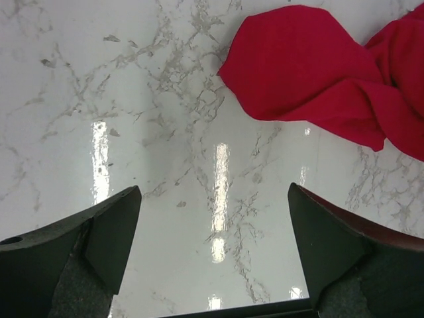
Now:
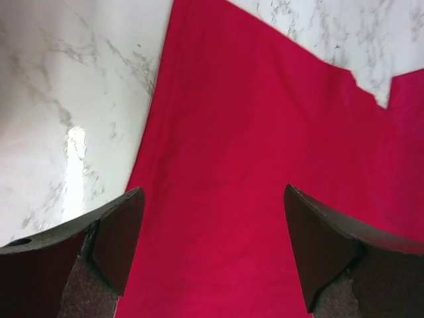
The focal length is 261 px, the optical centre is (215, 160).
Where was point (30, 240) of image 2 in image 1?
on the gripper
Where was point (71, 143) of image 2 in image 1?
out of view
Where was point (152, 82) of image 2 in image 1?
out of view
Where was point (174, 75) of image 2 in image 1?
out of view
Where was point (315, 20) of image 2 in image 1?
out of view
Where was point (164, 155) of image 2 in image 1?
out of view
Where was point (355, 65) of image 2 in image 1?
out of view
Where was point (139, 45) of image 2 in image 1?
out of view
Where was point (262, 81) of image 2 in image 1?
out of view
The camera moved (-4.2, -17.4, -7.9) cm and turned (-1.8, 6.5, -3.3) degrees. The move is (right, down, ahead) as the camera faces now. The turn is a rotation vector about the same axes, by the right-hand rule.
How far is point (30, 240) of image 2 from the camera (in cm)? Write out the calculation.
Same point in image 1: it moves with the camera, so can't triangulate
Depth by eye ≈ 7.7 cm
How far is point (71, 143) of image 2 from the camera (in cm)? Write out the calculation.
Same point in image 1: out of view, so can't triangulate
Depth by eye ≈ 27.5 cm
